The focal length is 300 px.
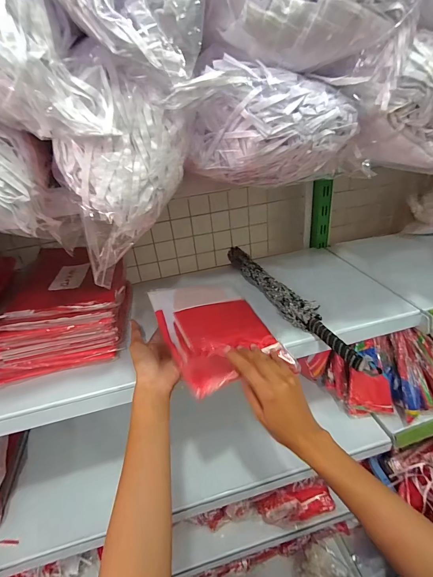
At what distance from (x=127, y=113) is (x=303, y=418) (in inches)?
14.92

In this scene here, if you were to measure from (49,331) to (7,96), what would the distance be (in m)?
0.388

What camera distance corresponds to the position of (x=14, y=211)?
231 mm

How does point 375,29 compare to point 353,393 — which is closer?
point 375,29

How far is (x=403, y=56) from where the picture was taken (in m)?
0.218

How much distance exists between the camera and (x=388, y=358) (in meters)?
0.743

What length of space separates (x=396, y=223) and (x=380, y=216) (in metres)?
0.059

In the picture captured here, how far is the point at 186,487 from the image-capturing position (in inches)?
25.79

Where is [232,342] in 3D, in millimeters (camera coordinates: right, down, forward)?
(25, 86, 480)

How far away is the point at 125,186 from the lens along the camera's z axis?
0.737 ft

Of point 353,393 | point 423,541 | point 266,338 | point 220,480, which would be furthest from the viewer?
point 353,393

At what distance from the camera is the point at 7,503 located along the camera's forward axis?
2.163 ft

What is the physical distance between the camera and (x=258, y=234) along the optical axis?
80.2 centimetres

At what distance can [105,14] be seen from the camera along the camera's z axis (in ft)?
0.534

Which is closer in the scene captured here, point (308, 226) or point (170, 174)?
point (170, 174)

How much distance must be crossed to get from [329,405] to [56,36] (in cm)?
85.3

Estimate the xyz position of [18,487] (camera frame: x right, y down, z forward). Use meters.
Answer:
(-0.448, 0.452, 0.683)

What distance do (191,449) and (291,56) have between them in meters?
0.747

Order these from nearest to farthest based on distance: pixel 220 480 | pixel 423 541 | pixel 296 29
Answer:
pixel 296 29 → pixel 423 541 → pixel 220 480

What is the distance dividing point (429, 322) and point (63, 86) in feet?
2.007

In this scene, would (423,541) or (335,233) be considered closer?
(423,541)

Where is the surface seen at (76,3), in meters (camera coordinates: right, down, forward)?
(-0.074, -0.151, 0.160)

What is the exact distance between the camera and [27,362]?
0.476 meters
